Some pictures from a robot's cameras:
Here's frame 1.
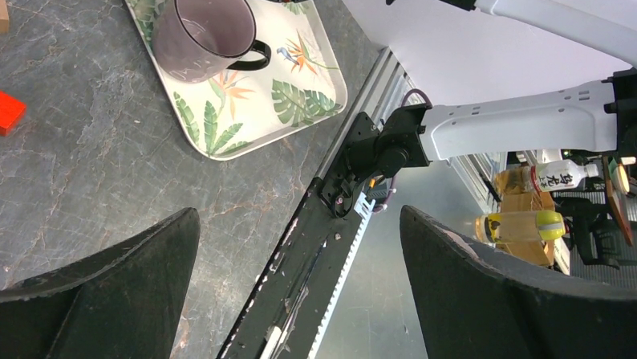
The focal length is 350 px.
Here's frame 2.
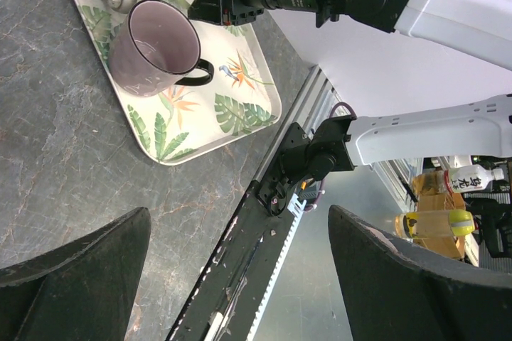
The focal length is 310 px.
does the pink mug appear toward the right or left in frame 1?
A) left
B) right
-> A) left
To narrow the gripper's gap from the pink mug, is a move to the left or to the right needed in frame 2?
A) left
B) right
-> A) left
